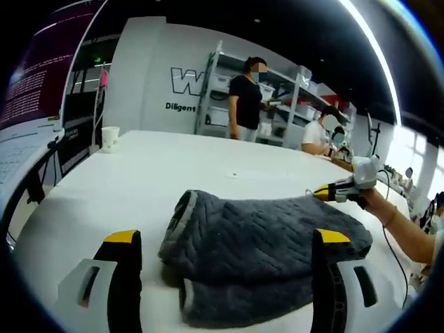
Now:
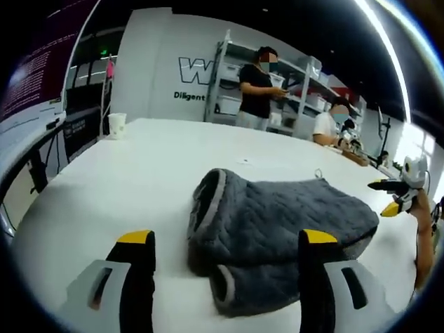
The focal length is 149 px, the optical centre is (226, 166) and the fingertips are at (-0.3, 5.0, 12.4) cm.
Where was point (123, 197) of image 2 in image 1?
[117, 210]
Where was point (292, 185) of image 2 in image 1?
[281, 202]
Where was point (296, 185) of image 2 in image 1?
[285, 202]
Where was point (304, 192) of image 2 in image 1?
[291, 211]
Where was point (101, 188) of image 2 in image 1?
[96, 202]
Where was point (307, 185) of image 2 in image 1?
[297, 203]
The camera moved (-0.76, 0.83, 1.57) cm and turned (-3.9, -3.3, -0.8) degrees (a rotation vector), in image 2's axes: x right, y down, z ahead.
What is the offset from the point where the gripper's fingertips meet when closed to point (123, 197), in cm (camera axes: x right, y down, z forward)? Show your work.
In image 1: (117, 210)
Lens distortion: too large to triangulate
Estimated depth ≈ 19.0 cm
Right of the camera ≈ -16.1 cm
Down from the camera ≈ 4.7 cm
From the fingertips = (right, down, depth) - fingertips = (-16.1, 4.7, 19.0) - (-0.3, 5.0, 12.4) = (-15.8, -0.3, 6.6) cm
Between the fingers? no
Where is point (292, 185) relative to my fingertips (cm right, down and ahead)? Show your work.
In image 1: (281, 202)
Lens distortion: small
Without the rotation = (281, 202) rotated by (3.9, 3.3, 0.8) degrees = (290, 193)
Parallax in y = 193 - 185 = 8 px, too small to triangulate
Estimated depth ≈ 28.9 cm
Right of the camera ≈ 13.9 cm
Down from the camera ≈ 3.8 cm
From the fingertips = (right, down, depth) - fingertips = (13.9, 3.8, 28.9) - (-0.3, 5.0, 12.4) = (14.2, -1.2, 16.5) cm
Between the fingers? no
